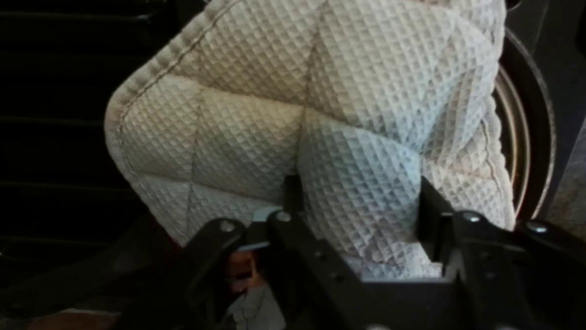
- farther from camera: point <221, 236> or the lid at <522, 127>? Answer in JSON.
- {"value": "lid at <522, 127>"}
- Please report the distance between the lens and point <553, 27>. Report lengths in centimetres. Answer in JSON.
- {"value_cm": 23.6}
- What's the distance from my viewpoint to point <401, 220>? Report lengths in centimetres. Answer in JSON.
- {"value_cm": 14.9}
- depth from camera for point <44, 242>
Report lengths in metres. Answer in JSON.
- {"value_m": 0.296}
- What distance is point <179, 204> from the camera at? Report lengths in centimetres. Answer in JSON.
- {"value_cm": 17.5}
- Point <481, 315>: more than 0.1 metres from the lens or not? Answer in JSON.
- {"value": false}
